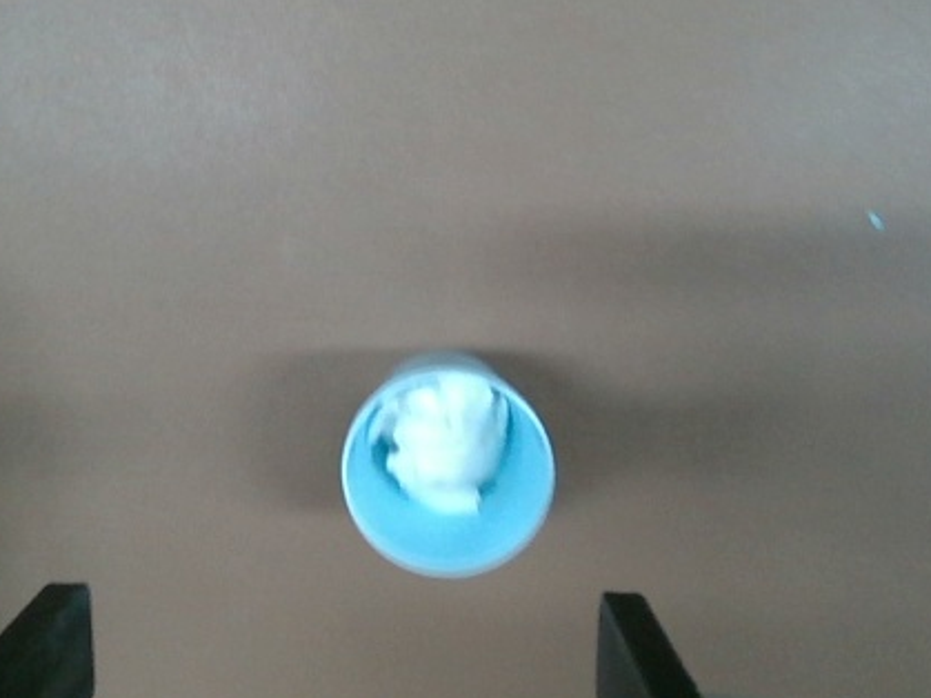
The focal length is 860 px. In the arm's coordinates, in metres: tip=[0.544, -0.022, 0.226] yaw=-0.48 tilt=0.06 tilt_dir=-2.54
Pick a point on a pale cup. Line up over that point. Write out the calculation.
Pale cup: at (449, 465)
Spot straight below the gripper: (387, 402)
Offset right in the image: about 0.024 m
Offset up in the image: about -0.027 m
Image right, in the arm's axes = (cos(yaw), sin(yaw)) = (cos(-0.48), sin(-0.48)) = (0.887, -0.462)
Image up, in the arm's axes = (-sin(yaw), cos(yaw)) = (0.462, 0.887)
Move = offset right * image right + offset up * image up = 0.024 * (0.887, -0.462) + (-0.027) * (0.462, 0.887) = (0.009, -0.035) m
New position = tip + move = (0.544, -0.022) + (0.009, -0.035) = (0.553, -0.057) m
Distance to move = sqrt(0.009^2 + (-0.035)^2) = 0.036 m
Lined up to begin with (within 0.02 m)? 0.036 >= 0.02, so no
